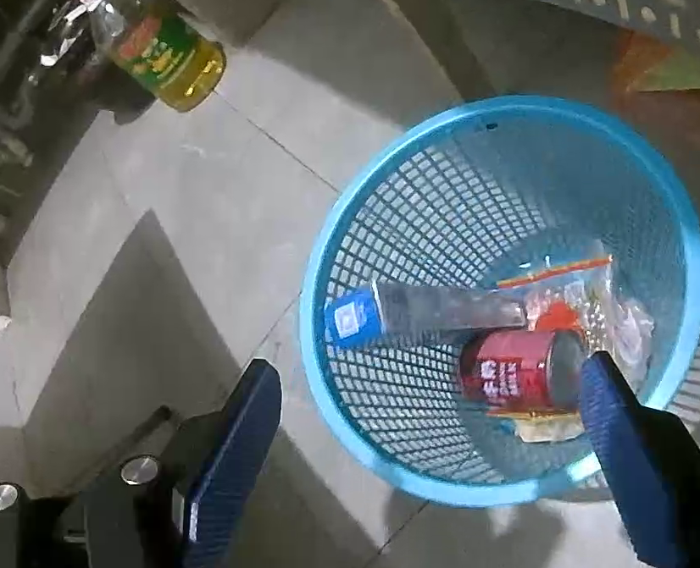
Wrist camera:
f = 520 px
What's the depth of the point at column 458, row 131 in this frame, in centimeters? 34.2
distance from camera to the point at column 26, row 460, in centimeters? 99.2
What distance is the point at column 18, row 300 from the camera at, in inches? 50.4
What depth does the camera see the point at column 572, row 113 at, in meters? 0.278
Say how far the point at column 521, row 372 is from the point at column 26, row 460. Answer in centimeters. 113.7
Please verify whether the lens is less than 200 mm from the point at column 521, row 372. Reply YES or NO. NO
